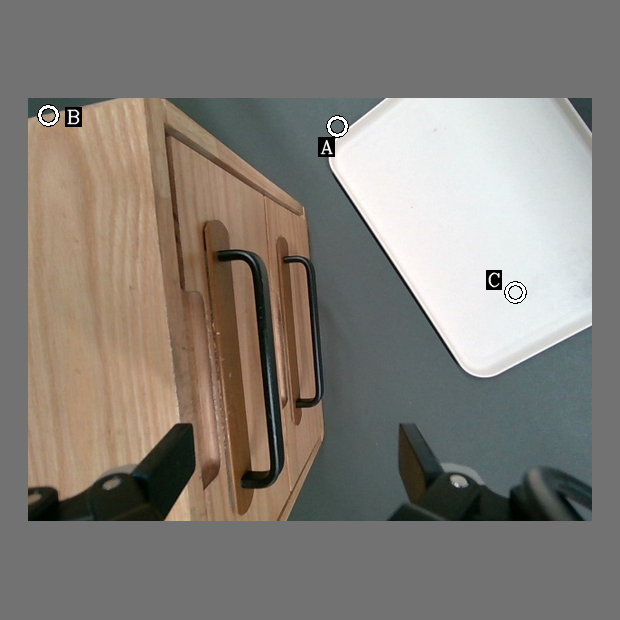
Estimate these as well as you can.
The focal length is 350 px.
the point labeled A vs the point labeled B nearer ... point labeled B
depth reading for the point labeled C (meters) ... 0.441
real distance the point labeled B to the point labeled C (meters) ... 0.486
